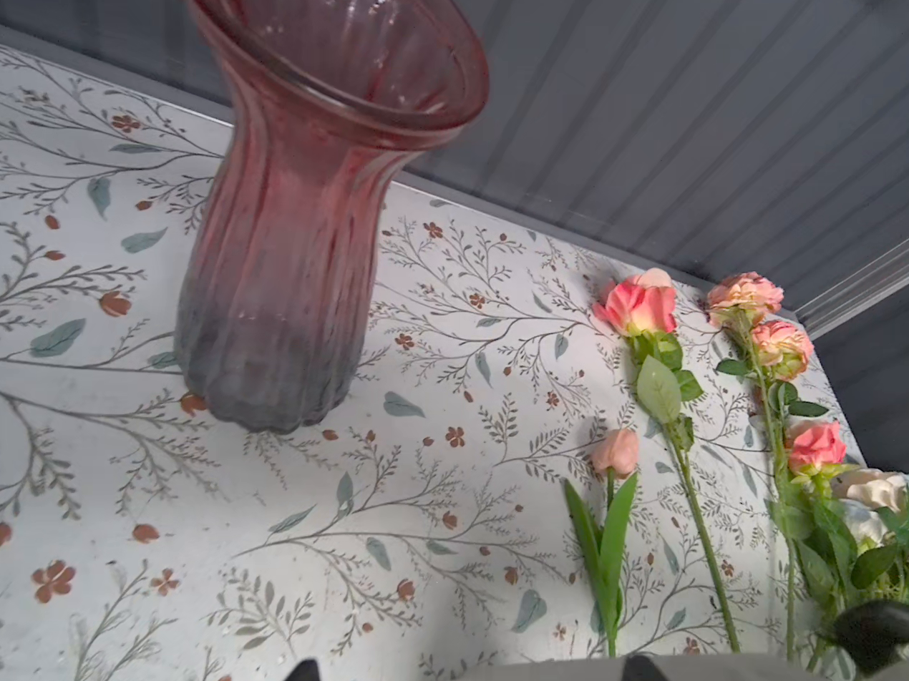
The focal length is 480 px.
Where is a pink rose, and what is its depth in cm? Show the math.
Pixel: (783, 342)
Opposite edges: (777, 319), (791, 379)
Size in the image = √((791 - 777)² + (379 - 319)²) = 62 px
Physical size ≈ 7.1 cm
Distance = focal length · physical size / size in the image = 480 · 7.1 / 62 = 55.0 cm
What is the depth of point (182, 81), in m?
0.402
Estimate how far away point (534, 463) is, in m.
0.385
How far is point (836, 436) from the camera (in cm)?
52.7
